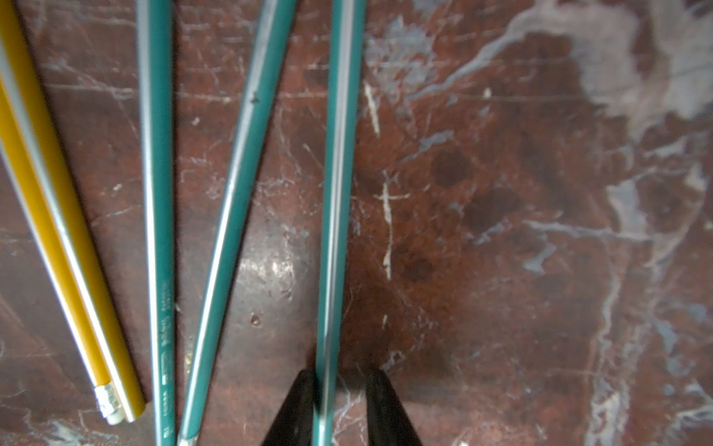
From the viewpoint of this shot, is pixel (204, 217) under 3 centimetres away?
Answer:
no
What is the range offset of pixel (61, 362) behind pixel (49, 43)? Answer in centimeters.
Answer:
3.5 centimetres
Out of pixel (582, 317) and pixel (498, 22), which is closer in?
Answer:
pixel (498, 22)
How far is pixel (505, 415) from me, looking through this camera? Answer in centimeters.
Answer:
9.8 centimetres
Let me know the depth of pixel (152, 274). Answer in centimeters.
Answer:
8.1 centimetres
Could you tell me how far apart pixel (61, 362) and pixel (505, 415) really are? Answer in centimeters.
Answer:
17.5 centimetres
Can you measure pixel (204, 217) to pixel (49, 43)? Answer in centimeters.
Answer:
5.7 centimetres
